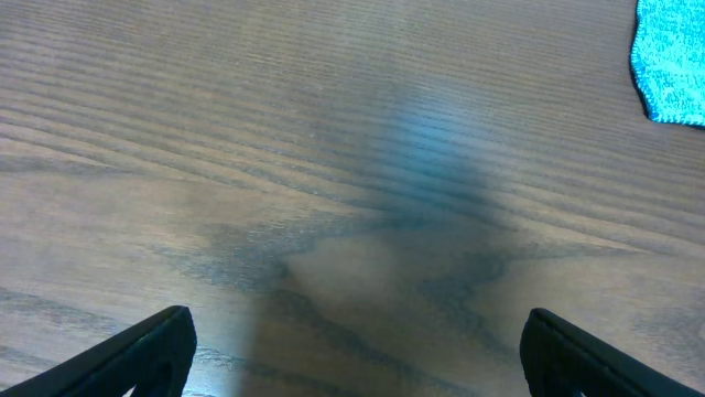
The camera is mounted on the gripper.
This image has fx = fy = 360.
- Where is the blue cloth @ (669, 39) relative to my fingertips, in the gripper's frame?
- right 0.204 meters, up 0.064 meters, forward 0.182 meters
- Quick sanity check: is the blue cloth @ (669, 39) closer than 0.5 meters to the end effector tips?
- yes
